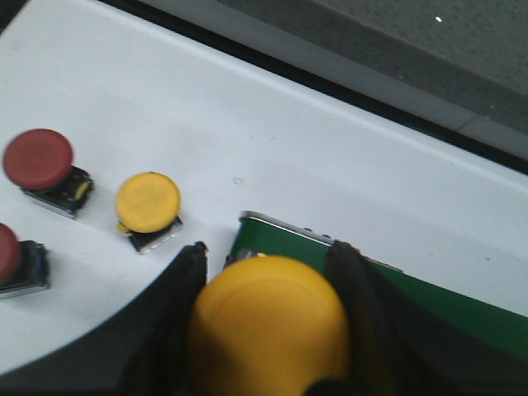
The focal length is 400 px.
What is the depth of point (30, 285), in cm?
25.4
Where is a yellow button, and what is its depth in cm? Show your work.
Pixel: (147, 201)
Endpoints: (116, 202), (180, 202)
Span in pixels = 180 − 116 = 64 px
Real span ≈ 3.7 cm
Depth = focal length × real span ÷ span in pixels = 400 × 3.7 ÷ 64 = 23.1 cm
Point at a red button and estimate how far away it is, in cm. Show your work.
Pixel: (39, 156)
Endpoints: (37, 129), (37, 189)
Span in pixels = 189 − 129 = 60 px
Real span ≈ 3.7 cm
Depth = focal length × real span ÷ span in pixels = 400 × 3.7 ÷ 60 = 24.7 cm
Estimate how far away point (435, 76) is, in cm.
32.5
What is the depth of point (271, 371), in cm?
8.9
